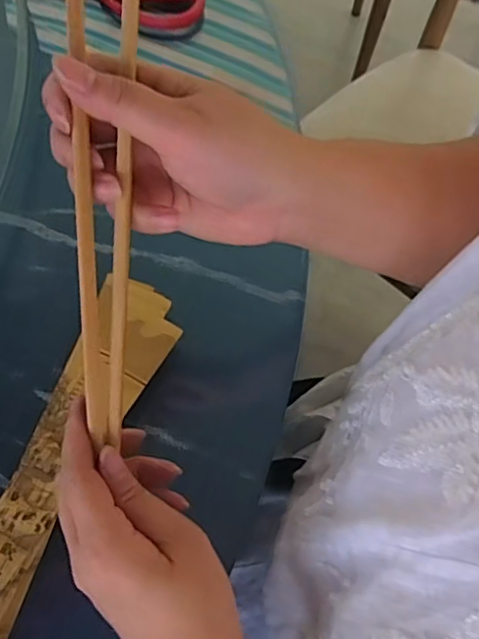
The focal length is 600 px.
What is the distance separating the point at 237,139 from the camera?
269 millimetres

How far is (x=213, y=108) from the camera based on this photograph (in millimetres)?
271

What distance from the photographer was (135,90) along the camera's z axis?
0.26 meters

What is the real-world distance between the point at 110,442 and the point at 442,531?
0.15m

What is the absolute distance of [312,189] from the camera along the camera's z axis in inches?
11.54

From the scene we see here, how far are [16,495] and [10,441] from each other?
1.71 inches

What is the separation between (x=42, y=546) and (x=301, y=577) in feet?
0.48

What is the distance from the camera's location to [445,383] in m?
0.26

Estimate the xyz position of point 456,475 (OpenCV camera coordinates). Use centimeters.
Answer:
(8.5, 6.3, 23.2)

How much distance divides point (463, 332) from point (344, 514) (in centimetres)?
10.0

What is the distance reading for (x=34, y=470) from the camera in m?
0.34

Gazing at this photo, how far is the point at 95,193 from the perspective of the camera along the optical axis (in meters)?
0.27

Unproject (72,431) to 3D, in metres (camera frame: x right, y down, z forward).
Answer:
(-0.078, 0.053, 0.270)

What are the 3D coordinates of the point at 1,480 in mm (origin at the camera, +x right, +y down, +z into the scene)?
(-145, 99, 348)

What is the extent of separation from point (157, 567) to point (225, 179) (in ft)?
0.57

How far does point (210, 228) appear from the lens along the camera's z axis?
0.31m

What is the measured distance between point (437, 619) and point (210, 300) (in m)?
0.27

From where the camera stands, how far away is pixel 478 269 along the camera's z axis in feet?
0.98
